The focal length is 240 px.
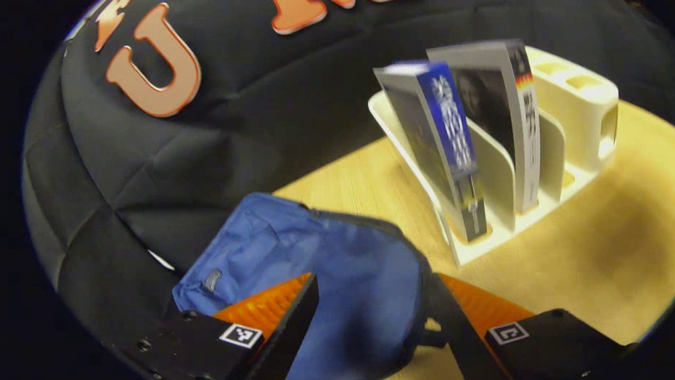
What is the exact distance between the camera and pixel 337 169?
2.125 ft

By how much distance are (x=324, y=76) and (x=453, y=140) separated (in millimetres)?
409

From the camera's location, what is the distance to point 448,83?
0.529 ft

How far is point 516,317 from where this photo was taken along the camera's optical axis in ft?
0.221

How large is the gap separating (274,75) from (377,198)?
39.1 centimetres

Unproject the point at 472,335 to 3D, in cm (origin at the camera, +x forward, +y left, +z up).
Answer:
(6.8, -5.4, -7.2)

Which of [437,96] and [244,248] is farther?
[244,248]

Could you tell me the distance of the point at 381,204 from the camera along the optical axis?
17.73 inches

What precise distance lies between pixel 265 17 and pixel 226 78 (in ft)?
0.593

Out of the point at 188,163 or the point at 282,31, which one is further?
the point at 188,163

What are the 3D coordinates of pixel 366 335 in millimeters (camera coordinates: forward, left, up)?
(197, -24, -172)

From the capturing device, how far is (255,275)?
32.2 centimetres

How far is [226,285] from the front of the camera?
0.322 m

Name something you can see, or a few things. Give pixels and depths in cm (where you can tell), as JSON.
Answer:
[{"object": "blue schoolbag", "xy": [332, 304]}, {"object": "white bookshelf", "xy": [547, 166]}, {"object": "grey-covered book", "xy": [506, 115], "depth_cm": 19.2}, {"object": "wooden table", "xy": [629, 246]}, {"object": "blue-spined book", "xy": [451, 144], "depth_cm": 19.8}]

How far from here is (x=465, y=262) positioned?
25.5cm

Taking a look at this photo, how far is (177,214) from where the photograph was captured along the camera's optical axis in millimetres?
690

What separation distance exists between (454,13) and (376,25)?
224 mm

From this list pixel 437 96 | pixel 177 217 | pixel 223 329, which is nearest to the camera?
pixel 223 329
